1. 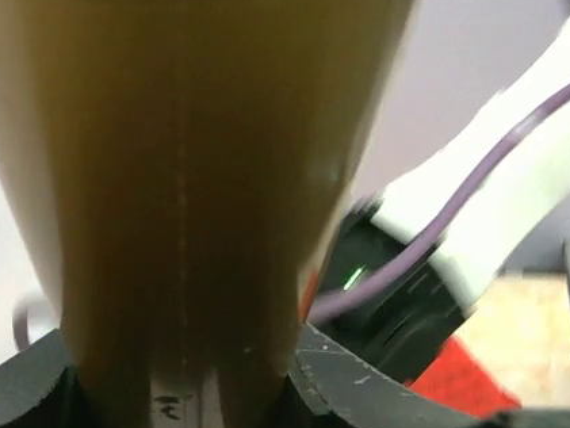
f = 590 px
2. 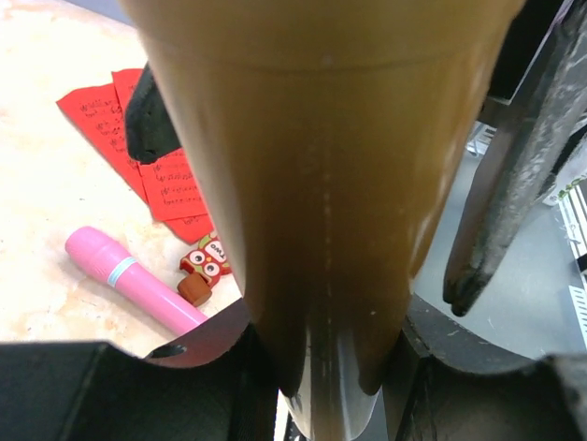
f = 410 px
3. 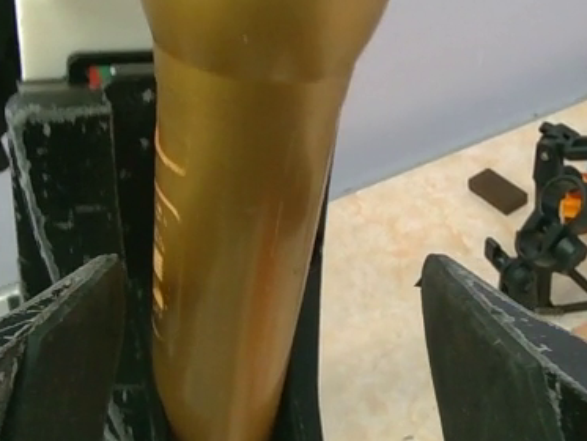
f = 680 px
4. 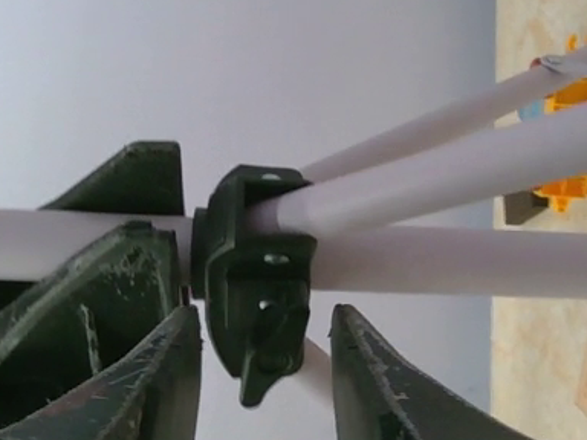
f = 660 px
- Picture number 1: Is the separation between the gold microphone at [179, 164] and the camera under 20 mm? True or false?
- False.
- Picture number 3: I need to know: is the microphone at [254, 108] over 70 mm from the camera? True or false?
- True.
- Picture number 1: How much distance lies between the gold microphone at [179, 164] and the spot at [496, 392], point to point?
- 692 mm.
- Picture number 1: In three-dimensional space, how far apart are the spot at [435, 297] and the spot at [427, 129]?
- 545 mm.
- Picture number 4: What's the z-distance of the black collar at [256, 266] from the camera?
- 151 mm.
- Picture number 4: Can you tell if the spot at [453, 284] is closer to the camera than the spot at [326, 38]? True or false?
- True.
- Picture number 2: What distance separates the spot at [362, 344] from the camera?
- 83 mm.
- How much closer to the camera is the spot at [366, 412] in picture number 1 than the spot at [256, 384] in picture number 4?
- 85 mm.
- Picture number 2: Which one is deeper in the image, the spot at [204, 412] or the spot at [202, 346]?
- The spot at [202, 346].
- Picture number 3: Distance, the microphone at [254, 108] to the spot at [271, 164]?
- 11 mm.
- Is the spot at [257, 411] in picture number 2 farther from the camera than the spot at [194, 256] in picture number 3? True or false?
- False.
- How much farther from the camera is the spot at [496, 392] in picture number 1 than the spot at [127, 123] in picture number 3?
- 511 mm.
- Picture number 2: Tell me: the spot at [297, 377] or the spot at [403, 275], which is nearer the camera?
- The spot at [403, 275].
